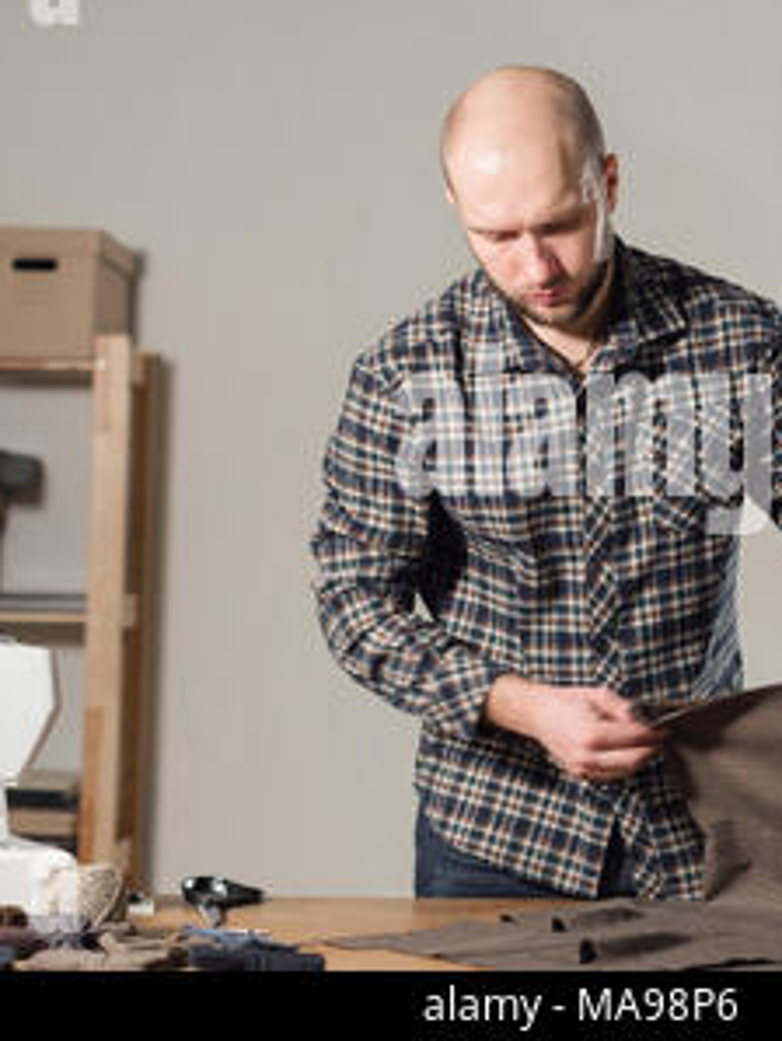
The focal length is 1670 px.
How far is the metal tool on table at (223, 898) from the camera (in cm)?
164.2
